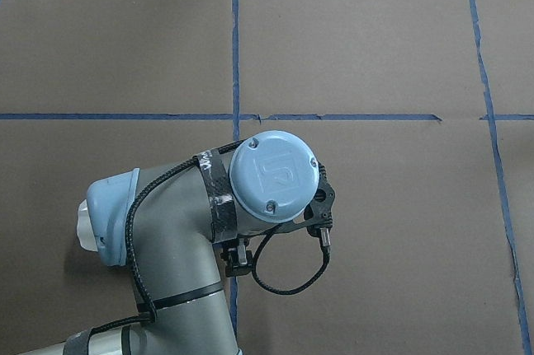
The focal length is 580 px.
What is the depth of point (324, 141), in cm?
88.8
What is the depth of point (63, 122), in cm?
89.3
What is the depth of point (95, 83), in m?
0.919
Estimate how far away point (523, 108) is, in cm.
90.4
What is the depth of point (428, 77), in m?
0.927
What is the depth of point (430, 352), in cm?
77.3
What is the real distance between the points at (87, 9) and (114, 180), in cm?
59.3
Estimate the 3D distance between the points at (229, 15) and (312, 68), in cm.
17.0
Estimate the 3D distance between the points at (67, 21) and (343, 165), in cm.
51.3
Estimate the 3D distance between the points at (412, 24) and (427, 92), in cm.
13.3
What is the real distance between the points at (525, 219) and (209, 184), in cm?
56.9
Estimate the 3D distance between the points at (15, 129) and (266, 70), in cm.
40.3
